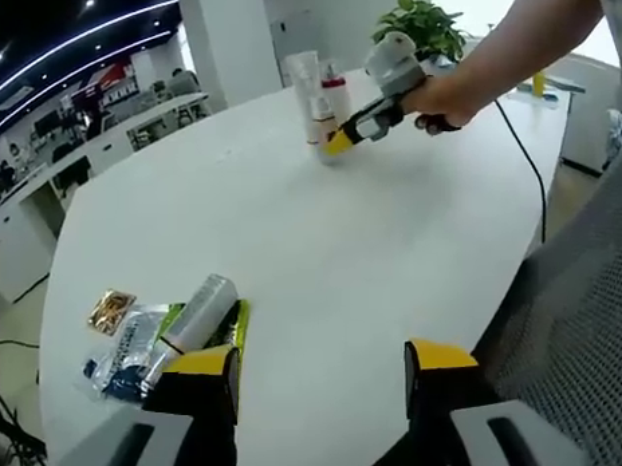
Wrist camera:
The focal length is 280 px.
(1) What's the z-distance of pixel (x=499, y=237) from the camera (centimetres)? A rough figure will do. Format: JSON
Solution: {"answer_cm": 25}
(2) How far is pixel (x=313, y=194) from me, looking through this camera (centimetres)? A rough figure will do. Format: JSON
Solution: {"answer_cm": 39}
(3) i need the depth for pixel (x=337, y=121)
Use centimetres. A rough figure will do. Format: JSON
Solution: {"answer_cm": 43}
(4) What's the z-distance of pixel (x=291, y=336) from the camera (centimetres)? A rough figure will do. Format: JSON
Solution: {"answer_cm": 22}
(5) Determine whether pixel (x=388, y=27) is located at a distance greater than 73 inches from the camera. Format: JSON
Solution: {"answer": false}
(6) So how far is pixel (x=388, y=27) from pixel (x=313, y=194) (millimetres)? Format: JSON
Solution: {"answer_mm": 969}
